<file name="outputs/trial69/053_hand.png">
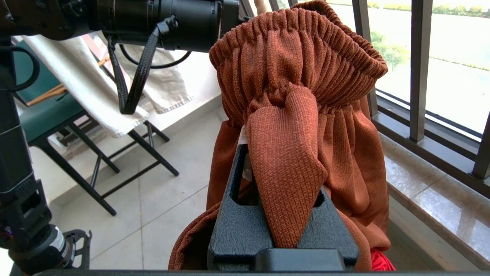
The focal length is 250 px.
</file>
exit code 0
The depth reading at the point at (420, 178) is 0.54 m.
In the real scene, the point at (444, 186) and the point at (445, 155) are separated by 0.06 m, point to point.
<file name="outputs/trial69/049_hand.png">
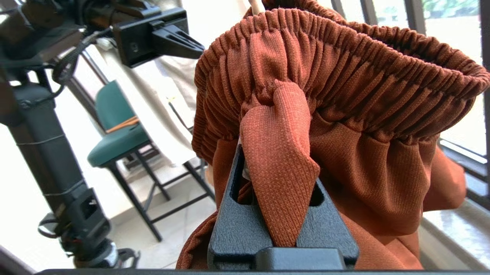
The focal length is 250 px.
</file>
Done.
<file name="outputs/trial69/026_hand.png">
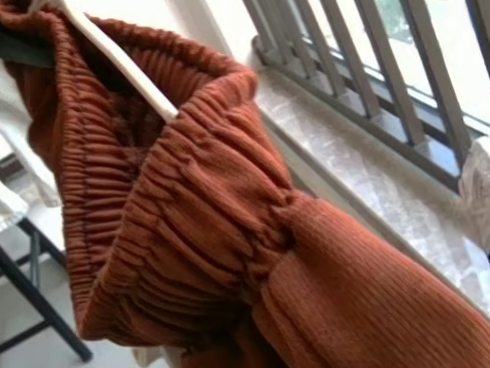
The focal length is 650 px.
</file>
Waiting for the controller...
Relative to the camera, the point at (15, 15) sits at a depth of 0.28 m.
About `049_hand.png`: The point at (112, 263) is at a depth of 0.56 m.
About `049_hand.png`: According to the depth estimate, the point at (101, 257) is 0.55 m from the camera.
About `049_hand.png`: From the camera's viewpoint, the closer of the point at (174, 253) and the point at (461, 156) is the point at (461, 156).
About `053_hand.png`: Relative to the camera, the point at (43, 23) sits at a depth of 0.24 m.
